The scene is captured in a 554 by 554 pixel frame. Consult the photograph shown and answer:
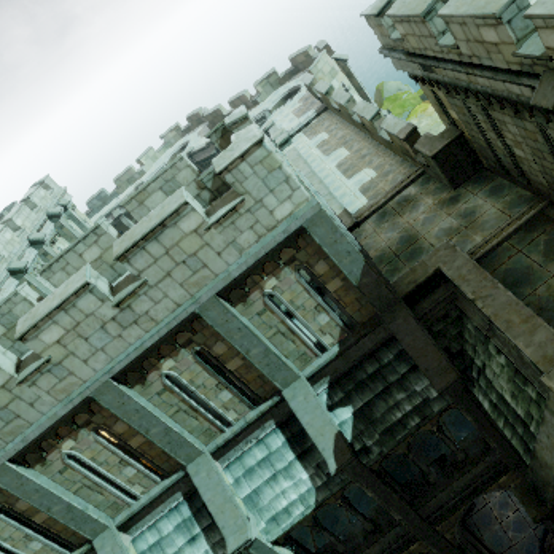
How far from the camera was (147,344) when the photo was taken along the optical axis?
12.4 metres

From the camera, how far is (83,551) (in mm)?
15108

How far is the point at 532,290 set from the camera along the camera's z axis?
11.4 meters

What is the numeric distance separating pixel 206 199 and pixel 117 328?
443cm

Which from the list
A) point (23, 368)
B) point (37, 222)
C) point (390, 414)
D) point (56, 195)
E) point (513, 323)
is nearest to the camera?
point (513, 323)

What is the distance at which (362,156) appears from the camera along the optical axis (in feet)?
73.1

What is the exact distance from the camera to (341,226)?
12386 mm

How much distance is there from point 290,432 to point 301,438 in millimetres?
332

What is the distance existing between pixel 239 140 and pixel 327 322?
5166mm

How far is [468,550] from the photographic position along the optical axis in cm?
1650

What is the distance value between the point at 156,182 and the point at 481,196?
9.41 meters

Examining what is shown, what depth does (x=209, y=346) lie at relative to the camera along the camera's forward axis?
42.6 feet

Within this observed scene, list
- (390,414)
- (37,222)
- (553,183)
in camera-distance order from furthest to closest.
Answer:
(37,222), (390,414), (553,183)

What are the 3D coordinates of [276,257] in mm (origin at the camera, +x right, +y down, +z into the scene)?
(0, -538, 12049)

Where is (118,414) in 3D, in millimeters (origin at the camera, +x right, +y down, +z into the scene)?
(-3762, 3172, 13156)

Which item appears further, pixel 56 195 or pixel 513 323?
pixel 56 195

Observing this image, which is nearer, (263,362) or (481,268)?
(481,268)

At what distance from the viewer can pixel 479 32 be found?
8.77 metres

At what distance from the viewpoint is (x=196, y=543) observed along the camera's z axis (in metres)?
14.7

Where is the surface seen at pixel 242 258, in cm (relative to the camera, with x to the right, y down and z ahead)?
(-76, -49, 1177)

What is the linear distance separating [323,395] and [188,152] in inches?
1336

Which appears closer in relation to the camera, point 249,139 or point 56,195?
point 249,139

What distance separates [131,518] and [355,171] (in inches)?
582
